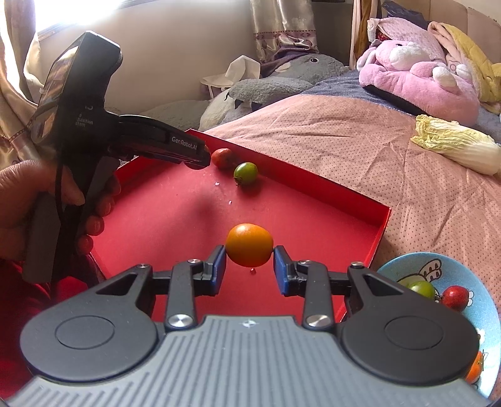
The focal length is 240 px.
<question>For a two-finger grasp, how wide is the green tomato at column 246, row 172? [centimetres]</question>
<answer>3 centimetres</answer>
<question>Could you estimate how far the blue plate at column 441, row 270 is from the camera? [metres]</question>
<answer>0.18 metres</answer>
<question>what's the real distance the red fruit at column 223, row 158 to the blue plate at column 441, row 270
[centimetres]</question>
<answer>32 centimetres</answer>
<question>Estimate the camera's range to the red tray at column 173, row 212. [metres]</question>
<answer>0.28 metres</answer>
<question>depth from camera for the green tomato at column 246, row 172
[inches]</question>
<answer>12 inches</answer>
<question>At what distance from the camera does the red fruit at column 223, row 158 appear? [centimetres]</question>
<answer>33 centimetres</answer>
